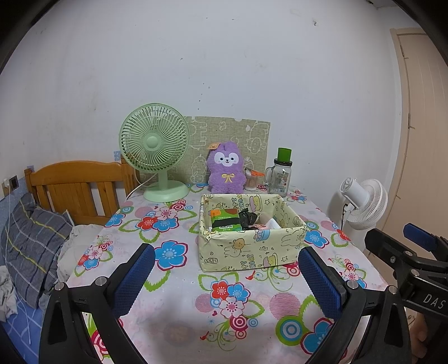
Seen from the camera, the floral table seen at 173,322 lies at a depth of 205 mm.
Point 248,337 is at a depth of 191 mm.
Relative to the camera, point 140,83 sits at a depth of 542 mm.
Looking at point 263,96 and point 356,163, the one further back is point 356,163.
